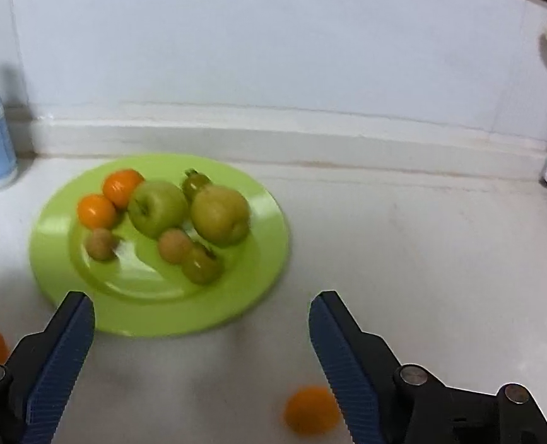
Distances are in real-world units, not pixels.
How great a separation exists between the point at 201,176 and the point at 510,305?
0.327 metres

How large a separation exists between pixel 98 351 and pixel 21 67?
12.84 inches

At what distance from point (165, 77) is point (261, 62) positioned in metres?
0.103

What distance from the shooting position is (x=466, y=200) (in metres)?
0.440

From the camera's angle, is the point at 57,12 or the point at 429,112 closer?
the point at 57,12

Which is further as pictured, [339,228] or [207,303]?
[339,228]

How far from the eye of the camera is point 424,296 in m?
0.320

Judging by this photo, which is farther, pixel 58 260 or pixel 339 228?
pixel 339 228

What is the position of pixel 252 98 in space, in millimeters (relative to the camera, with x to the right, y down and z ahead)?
(-20, -133, 406)

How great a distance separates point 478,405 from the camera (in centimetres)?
7.6

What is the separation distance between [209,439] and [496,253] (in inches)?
13.20

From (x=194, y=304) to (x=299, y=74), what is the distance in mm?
261

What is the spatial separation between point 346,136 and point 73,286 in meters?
0.322

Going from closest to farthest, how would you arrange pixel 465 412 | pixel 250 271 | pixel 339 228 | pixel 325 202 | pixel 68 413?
pixel 465 412, pixel 68 413, pixel 250 271, pixel 339 228, pixel 325 202

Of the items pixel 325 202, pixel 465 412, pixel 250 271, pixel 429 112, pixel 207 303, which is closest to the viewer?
pixel 465 412

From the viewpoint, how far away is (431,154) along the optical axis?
0.454 metres

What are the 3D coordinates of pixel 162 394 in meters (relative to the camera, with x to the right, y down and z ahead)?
(-0.067, 0.114, 0.228)

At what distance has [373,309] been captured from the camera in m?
0.305

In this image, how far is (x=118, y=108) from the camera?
0.396 meters

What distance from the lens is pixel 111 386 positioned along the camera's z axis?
0.225m

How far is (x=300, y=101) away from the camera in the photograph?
1.356 ft

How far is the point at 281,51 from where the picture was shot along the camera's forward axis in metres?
0.373

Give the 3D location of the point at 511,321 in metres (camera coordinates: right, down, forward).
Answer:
(0.225, 0.094, 0.305)
